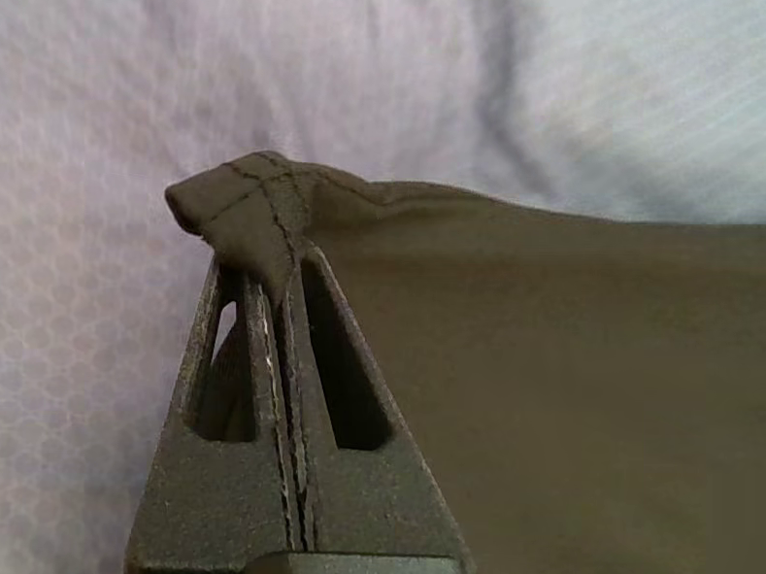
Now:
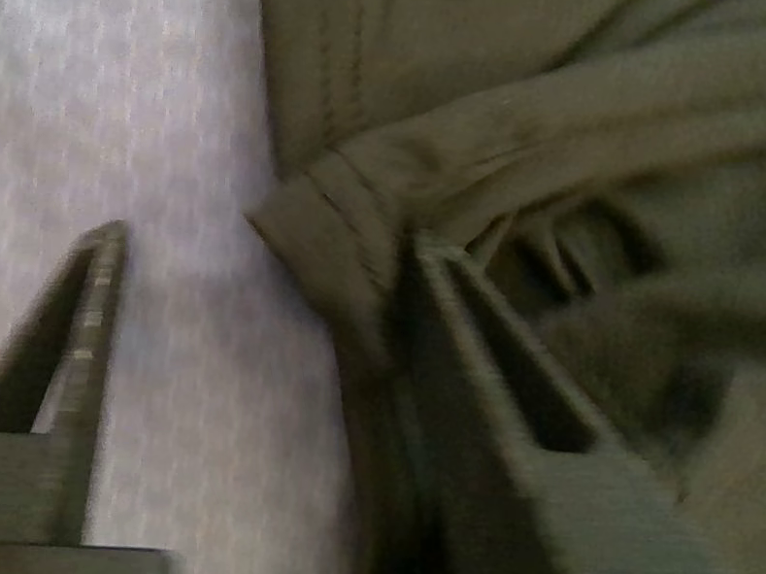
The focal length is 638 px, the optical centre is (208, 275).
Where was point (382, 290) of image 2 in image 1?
moved
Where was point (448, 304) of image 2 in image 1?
on the gripper
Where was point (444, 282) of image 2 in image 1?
on the gripper
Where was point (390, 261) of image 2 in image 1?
moved
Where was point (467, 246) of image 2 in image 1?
on the gripper
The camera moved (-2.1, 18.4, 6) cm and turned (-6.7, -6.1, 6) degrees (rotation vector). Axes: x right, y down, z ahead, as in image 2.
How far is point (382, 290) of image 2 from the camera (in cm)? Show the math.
Same point in image 1: it moved, so can't triangulate
Estimated depth ≈ 9.0 cm
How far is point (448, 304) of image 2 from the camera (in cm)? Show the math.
Same point in image 1: it moves with the camera, so can't triangulate
Estimated depth ≈ 7.7 cm
